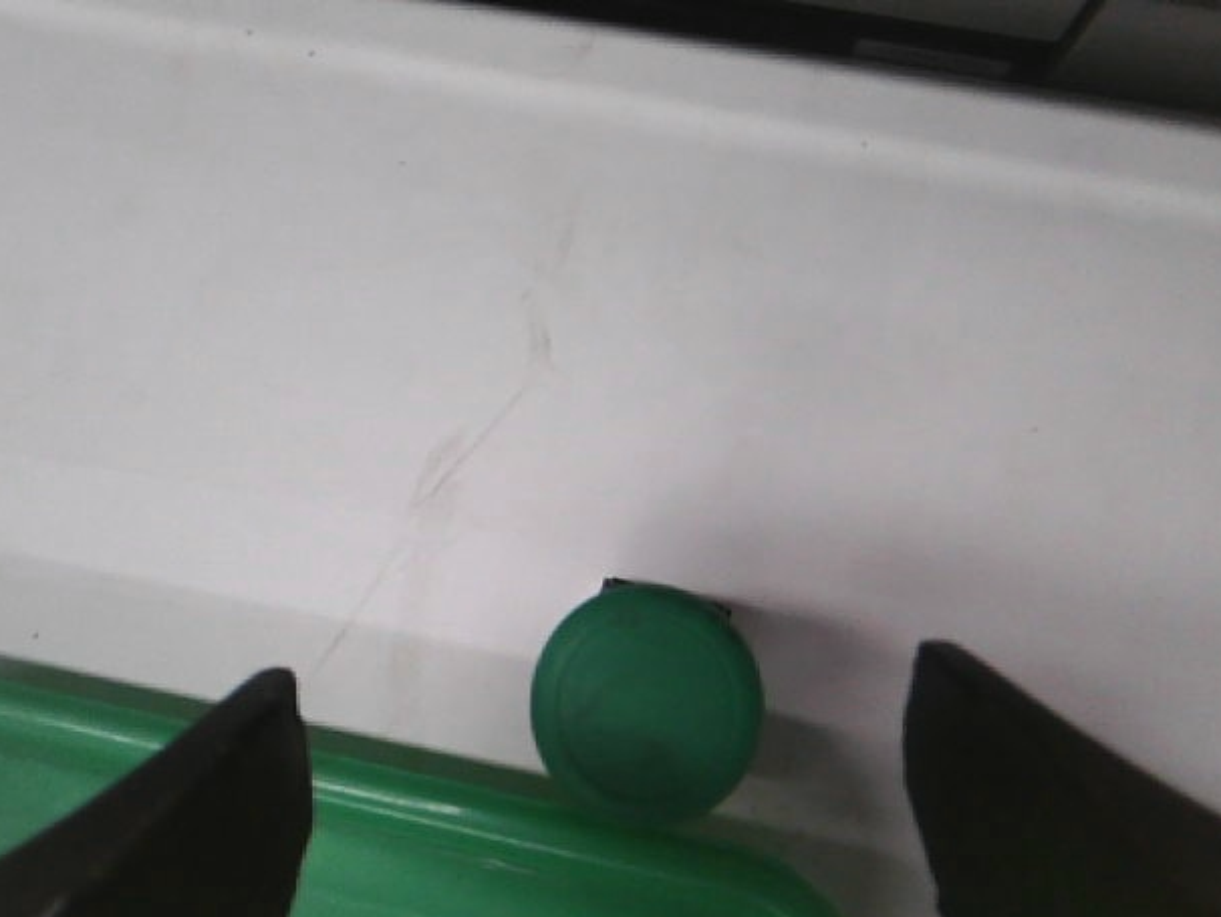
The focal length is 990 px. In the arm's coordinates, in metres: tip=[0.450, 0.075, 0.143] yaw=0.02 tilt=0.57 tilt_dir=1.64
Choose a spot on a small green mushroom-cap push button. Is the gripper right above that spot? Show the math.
Small green mushroom-cap push button: at (645, 690)
Going straight down, the gripper lands at: (629, 714)
Gap right in the picture ≈ 0.002 m
Gap up in the picture ≈ 0.004 m
Picture right, in the arm's axes = (cos(yaw), sin(yaw)) = (cos(0.02), sin(0.02)) = (1.000, 0.020)
Picture up, in the arm's axes = (-sin(yaw), cos(yaw)) = (-0.020, 1.000)
Move = gap right * picture right + gap up * picture up = 0.002 * (1.000, 0.020) + 0.004 * (-0.020, 1.000) = (0.002, 0.004) m
New position = tip + move = (0.450, 0.075) + (0.002, 0.004) = (0.452, 0.079) m
Length of the move = sqrt(0.002^2 + 0.004^2) = 0.004 m
Lined up (within 0.02 m)? 0.004 < 0.02, so yes
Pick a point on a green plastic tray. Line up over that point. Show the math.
Green plastic tray: at (438, 871)
Going straight down, the gripper lands at: (629, 714)
Gap right in the picture ≈ -0.047 m
Gap up in the picture ≈ -0.037 m
Picture right, in the arm's axes = (cos(yaw), sin(yaw)) = (cos(0.02), sin(0.02)) = (1.000, 0.020)
Picture up, in the arm's axes = (-sin(yaw), cos(yaw)) = (-0.020, 1.000)
Move = gap right * picture right + gap up * picture up = -0.047 * (1.000, 0.020) + (-0.037) * (-0.020, 1.000) = (-0.046, -0.038) m
New position = tip + move = (0.450, 0.075) + (-0.046, -0.038) = (0.404, 0.037) m
Length of the move = sqrt((-0.046)^2 + (-0.038)^2) = 0.060 m
Already lined up (within 0.02 m)? 0.060 >= 0.02, so no
